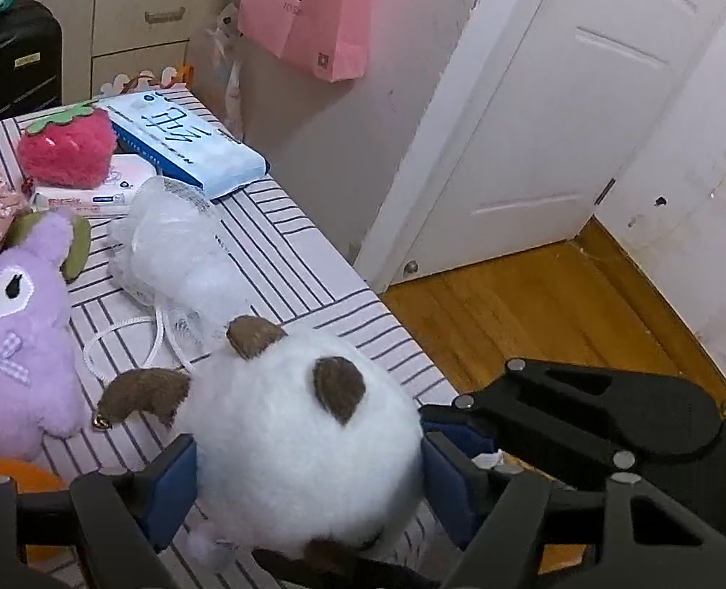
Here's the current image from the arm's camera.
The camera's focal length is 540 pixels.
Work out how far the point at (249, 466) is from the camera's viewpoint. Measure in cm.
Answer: about 11.6 cm
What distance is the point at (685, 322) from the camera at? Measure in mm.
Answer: about 1490 mm
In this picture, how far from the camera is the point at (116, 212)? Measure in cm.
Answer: about 29.5 cm
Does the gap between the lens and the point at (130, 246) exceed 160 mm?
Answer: yep
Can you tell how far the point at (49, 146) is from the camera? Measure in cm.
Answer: about 25.2 cm
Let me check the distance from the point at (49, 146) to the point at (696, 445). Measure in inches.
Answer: about 12.6 in
